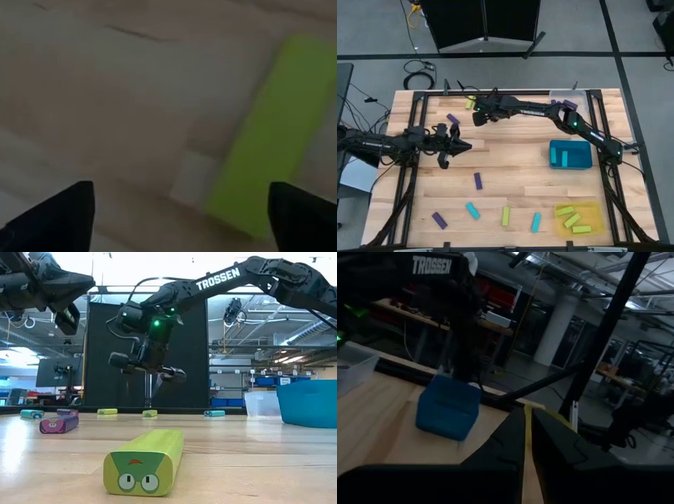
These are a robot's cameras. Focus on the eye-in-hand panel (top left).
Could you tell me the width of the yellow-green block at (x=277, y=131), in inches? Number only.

1.0

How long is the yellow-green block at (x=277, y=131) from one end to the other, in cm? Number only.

7.6

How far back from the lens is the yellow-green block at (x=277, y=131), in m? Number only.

0.131

